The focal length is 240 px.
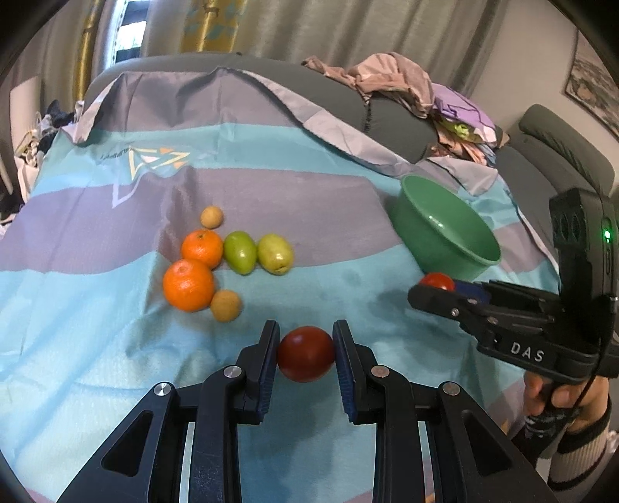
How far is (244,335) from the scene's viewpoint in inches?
7.40

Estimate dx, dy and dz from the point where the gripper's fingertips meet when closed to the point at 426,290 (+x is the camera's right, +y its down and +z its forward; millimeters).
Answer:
(81, -18, 19)

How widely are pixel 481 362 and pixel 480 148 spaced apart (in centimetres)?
80.3

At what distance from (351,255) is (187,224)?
0.196 m

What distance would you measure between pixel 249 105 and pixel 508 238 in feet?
2.640

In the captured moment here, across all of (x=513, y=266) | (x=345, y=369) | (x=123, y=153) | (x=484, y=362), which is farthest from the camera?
(x=513, y=266)

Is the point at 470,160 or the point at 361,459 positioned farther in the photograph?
the point at 470,160

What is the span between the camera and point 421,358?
191 mm

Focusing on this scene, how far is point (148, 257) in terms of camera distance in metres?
0.179

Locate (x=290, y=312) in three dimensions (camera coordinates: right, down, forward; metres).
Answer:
(-0.017, 0.044, 0.219)

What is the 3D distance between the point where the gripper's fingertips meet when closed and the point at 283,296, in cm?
10.1

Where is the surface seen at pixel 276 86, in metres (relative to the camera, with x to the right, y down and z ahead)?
(-0.071, -0.397, 0.418)

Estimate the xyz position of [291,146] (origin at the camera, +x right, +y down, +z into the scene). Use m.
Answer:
(-0.038, -0.257, 0.473)

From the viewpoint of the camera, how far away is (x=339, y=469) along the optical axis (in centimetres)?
12.7

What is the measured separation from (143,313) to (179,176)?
203 mm

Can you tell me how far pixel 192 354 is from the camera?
0.139m

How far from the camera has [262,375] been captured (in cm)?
7.8

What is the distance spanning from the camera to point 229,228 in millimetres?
269

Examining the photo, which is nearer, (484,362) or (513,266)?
(484,362)

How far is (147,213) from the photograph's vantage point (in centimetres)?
22.7

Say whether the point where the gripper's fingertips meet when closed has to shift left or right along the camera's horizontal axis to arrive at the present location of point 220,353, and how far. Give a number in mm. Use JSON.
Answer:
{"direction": "left", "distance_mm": 62}

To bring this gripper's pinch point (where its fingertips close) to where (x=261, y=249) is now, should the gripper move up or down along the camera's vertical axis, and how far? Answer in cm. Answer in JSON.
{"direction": "up", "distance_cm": 5.0}

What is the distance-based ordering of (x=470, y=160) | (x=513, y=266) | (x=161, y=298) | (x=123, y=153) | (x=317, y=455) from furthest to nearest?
(x=470, y=160), (x=513, y=266), (x=123, y=153), (x=161, y=298), (x=317, y=455)

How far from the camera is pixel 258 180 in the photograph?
0.318 m

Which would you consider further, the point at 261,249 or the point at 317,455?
the point at 261,249

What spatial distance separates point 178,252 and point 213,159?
0.748ft
